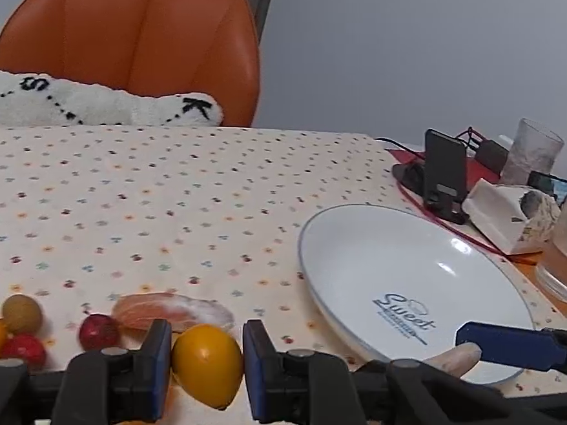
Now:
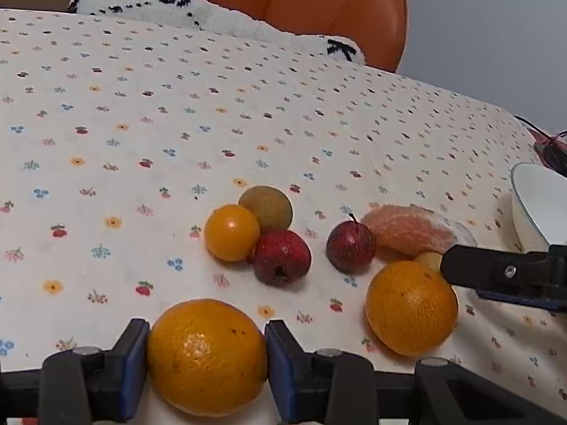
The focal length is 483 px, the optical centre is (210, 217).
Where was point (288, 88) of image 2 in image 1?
[100, 174]
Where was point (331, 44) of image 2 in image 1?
[186, 103]
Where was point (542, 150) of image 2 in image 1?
[402, 172]
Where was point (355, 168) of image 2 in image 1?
[139, 251]
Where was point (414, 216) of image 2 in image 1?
[149, 304]
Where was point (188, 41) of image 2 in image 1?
[15, 143]
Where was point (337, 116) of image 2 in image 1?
[141, 196]
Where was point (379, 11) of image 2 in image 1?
[232, 61]
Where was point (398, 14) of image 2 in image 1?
[251, 60]
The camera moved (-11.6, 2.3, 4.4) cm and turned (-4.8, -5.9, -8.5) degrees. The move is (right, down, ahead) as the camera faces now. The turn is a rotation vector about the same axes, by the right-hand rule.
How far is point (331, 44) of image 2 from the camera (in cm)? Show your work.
Match in image 1: (186, 103)
Lens distortion: too large to triangulate
Depth by eye ≈ 70.1 cm
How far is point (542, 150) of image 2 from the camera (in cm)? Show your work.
Match in image 1: (402, 172)
Lens distortion: too large to triangulate
Depth by eye ≈ 51.6 cm
